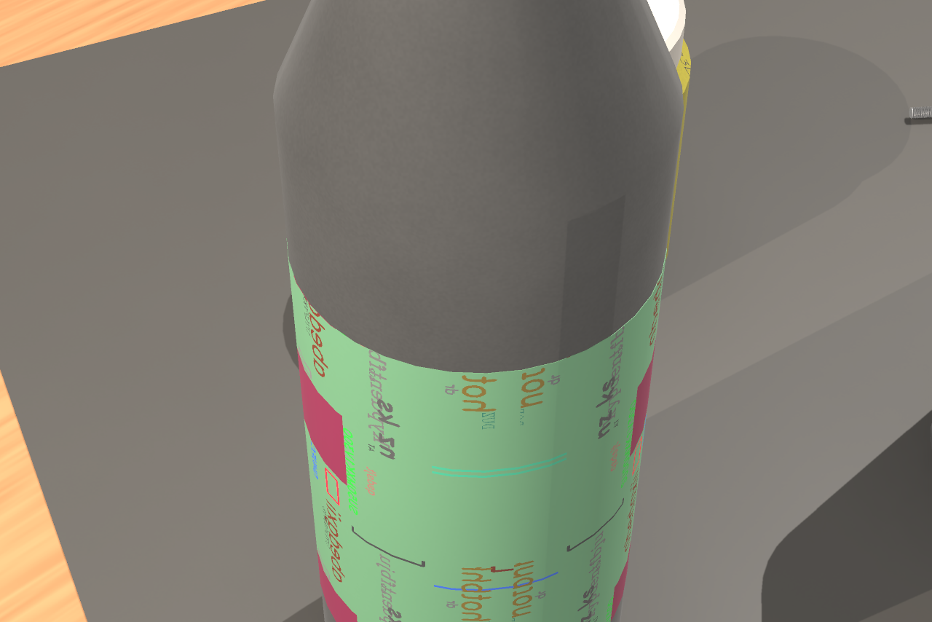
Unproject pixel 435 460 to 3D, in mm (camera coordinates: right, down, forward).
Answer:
(-6, 29, 334)

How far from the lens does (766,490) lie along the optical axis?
485mm

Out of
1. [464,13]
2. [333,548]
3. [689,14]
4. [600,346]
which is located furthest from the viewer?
[689,14]

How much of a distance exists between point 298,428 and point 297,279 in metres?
0.177

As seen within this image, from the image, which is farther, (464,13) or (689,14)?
(689,14)

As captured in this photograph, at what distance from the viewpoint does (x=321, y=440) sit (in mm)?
356

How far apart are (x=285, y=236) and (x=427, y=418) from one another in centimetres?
24.2

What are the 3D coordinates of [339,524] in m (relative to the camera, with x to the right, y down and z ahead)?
(-0.028, 0.047, 0.371)

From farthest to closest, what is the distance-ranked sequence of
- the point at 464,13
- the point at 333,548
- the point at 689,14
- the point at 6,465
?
the point at 689,14
the point at 6,465
the point at 333,548
the point at 464,13

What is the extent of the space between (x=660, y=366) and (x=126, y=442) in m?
0.161

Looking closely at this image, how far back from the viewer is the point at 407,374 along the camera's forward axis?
0.318 m

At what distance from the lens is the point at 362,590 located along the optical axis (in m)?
0.381

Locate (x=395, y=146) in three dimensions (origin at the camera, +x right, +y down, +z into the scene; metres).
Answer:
(-0.012, -0.028, 0.286)

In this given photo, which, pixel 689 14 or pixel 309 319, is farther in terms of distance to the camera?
pixel 689 14

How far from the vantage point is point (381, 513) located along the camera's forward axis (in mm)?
354

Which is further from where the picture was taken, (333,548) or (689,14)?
(689,14)

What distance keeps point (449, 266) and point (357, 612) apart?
0.124 meters

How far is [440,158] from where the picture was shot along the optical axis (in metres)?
0.284

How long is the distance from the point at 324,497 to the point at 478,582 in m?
0.039

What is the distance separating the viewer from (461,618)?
373 millimetres

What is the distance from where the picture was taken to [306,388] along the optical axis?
13.88 inches

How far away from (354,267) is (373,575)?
0.310 feet

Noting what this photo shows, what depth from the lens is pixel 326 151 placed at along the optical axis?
29.5 centimetres
